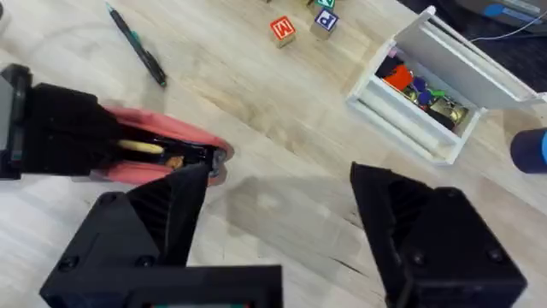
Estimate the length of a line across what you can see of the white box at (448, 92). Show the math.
True span ≈ 16.8 cm
Endpoints: (406, 147), (481, 51)
Span in the image = √((481 − 406)² + (147 − 51)²) = 122 px
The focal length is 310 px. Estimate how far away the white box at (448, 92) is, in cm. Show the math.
Distance from the camera = focal length × true span / span in the image = 310 × 16.8 / 122 = 42.7 cm
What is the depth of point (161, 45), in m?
0.469
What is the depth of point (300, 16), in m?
0.501
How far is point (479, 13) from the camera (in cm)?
150.6
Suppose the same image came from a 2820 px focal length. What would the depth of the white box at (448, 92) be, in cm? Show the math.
Distance from the camera = focal length × true span / span in the image = 2820 × 16.8 / 122 = 388.3 cm
